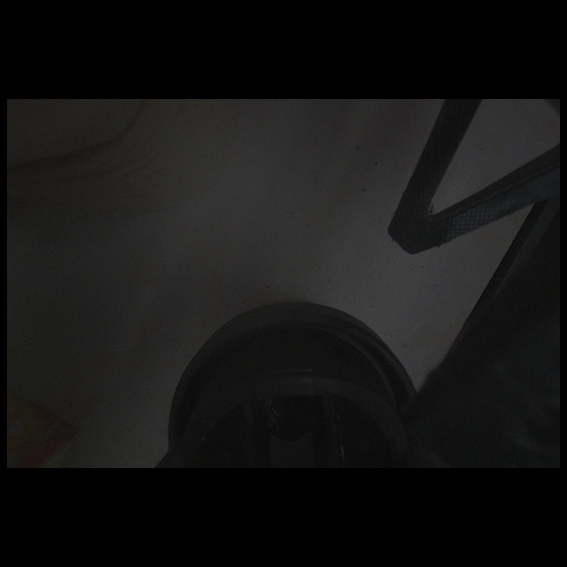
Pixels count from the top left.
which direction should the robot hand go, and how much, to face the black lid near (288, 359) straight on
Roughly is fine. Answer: Right by 0 mm; up by 37 mm.
